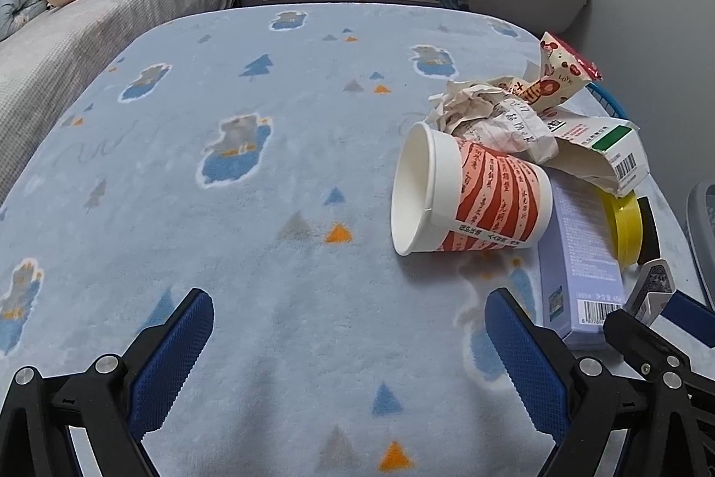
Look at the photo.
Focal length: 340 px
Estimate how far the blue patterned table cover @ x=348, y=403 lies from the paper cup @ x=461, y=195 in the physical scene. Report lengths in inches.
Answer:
About 4.4 inches.
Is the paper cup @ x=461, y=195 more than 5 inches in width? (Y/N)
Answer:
N.
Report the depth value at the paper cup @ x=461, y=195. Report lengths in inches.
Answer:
About 6.0 inches.
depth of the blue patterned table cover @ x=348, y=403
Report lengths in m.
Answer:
About 0.141 metres.
